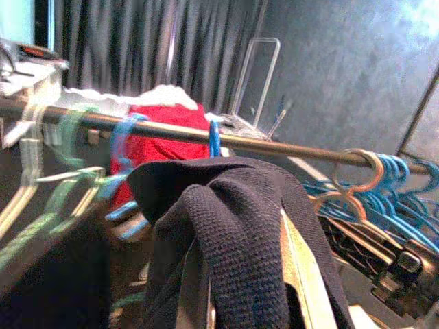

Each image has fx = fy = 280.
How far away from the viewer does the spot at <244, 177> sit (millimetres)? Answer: about 88 mm
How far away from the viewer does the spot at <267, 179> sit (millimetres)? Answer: about 84 mm
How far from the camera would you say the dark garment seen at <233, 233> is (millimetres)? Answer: about 65 mm
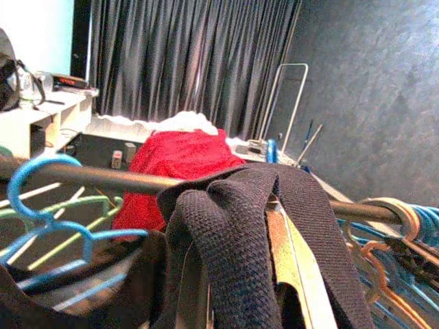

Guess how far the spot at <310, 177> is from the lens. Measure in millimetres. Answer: about 136 mm
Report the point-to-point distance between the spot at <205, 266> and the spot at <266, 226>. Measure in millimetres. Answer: about 19 mm
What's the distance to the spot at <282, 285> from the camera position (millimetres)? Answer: about 63 mm
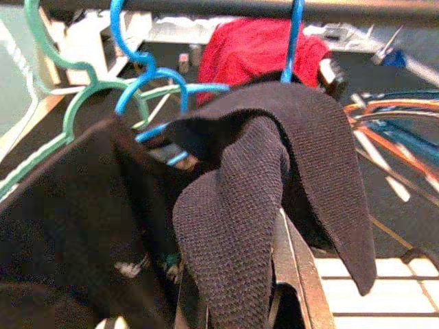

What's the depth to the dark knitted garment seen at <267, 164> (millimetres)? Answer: about 77 mm
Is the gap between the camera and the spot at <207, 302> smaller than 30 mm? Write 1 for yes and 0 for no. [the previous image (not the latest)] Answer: 0
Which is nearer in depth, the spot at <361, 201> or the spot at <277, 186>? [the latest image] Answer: the spot at <277, 186>
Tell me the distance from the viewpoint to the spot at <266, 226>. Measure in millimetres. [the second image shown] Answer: about 73 mm
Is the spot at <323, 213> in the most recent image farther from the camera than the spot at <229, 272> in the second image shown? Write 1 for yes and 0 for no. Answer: 1
